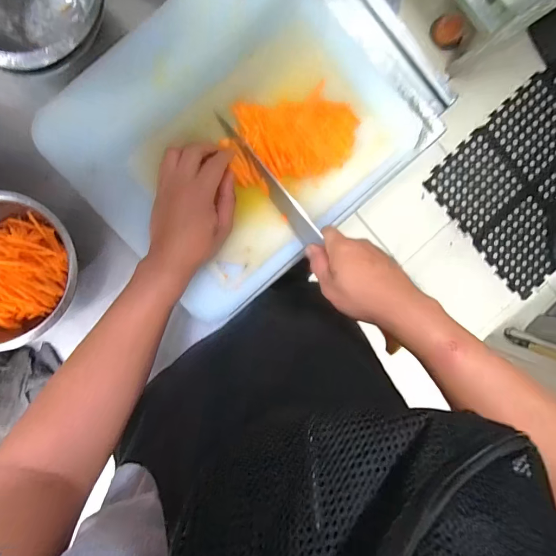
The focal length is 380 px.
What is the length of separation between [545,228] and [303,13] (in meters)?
1.498

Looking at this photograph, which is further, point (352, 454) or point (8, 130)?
point (8, 130)

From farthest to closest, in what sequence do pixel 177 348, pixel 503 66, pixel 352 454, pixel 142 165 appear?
pixel 503 66 → pixel 177 348 → pixel 142 165 → pixel 352 454

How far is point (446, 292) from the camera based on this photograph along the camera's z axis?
5.002 feet

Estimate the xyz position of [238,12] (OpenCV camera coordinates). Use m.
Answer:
(-0.051, -0.337, 0.460)

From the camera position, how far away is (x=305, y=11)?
48.5 centimetres

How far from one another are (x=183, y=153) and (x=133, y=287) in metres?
0.158

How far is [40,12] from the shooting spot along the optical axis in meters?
0.429

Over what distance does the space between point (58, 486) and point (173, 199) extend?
0.283 metres

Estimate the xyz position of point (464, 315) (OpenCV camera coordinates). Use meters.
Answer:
(0.689, 0.137, 1.517)

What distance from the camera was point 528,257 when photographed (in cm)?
159.9

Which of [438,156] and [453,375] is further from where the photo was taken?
[438,156]

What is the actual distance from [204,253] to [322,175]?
18.1cm

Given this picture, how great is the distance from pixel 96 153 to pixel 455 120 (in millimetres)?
1420

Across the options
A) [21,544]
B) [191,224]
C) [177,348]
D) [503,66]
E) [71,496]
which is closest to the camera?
[21,544]

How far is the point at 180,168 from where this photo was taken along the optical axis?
402 mm

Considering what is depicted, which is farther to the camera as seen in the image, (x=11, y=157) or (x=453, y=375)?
(x=11, y=157)

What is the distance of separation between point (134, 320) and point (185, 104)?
10.81 inches

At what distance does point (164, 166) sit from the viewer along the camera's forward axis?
41.0 centimetres

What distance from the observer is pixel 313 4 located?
1.600 feet

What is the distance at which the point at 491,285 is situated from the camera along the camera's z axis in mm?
1543

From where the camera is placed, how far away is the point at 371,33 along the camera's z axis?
0.517m

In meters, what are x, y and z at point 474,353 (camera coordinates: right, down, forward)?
(0.170, 0.065, 0.358)
